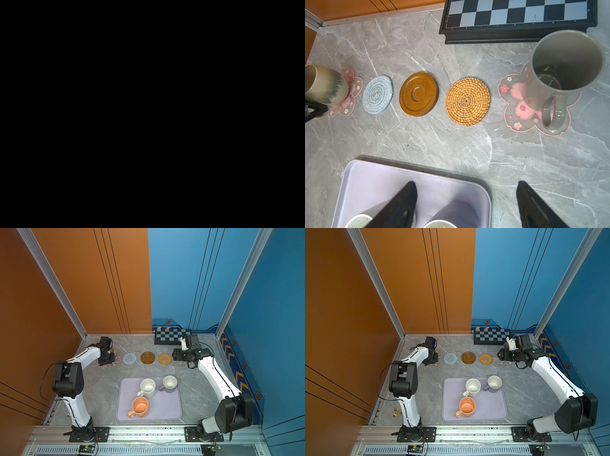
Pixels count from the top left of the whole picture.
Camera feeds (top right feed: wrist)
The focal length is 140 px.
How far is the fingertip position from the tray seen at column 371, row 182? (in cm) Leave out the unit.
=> 36.2
